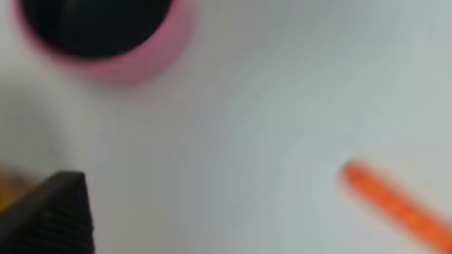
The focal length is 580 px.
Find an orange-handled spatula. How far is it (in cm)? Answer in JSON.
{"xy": [406, 213], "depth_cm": 32.0}
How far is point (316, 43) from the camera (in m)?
0.346
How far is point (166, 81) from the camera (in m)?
0.338
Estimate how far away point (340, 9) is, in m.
0.351
